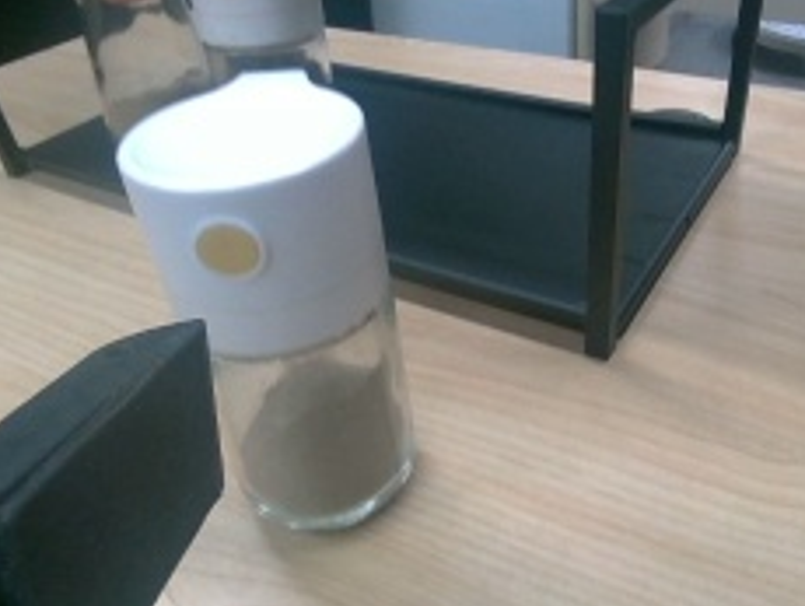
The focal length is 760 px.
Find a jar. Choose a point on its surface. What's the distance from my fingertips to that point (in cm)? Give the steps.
Where the fingertips would meet: pixel (560, 343), depth ≈ 11.2 cm
Jar: pixel (285, 313), depth ≈ 19.6 cm
Forward = object depth − fingertip depth = 19.6 − 11.2 = 8.4 cm
Right of the fingertips ≈ -6.4 cm
Down from the fingertips ≈ -0.3 cm
Distance = √(forward² + right² + down²) = √(8.4² + (-6.4)² + (-0.3)²) = 10.6 cm
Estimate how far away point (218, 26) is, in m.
0.36
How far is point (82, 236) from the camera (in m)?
0.45
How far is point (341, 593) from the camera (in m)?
0.25
